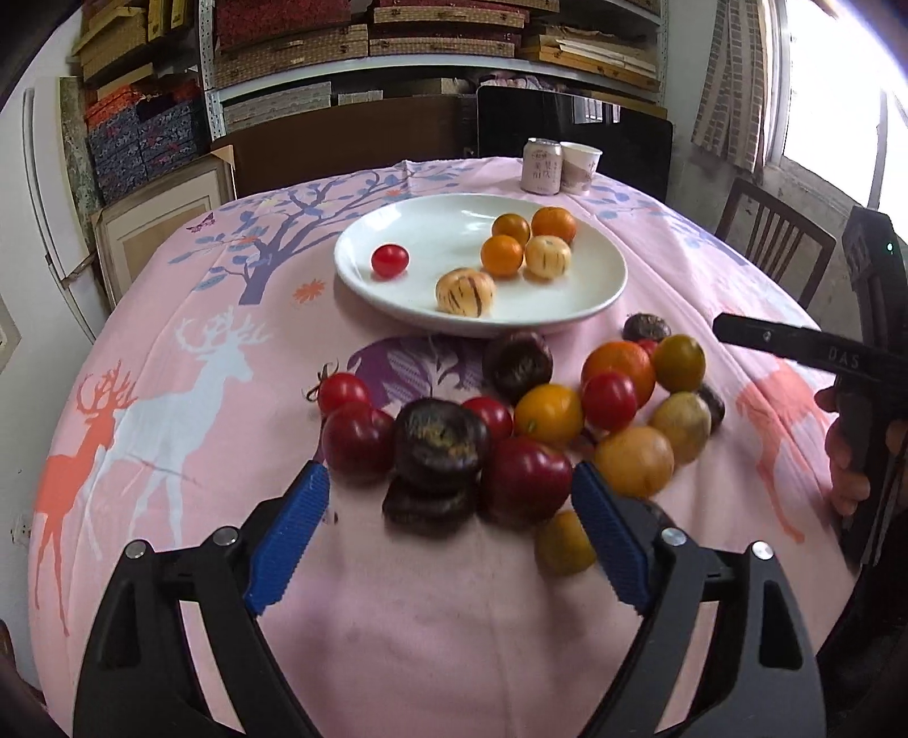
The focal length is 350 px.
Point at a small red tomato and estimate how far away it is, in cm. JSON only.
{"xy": [390, 260], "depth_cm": 27.1}
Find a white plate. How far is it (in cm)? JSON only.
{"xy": [602, 284], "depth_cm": 27.0}
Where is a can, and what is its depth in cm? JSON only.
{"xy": [541, 164], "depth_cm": 46.3}
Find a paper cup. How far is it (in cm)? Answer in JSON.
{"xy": [580, 161], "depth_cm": 46.0}
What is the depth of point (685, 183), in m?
1.216
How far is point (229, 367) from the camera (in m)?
0.224
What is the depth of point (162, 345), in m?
0.237
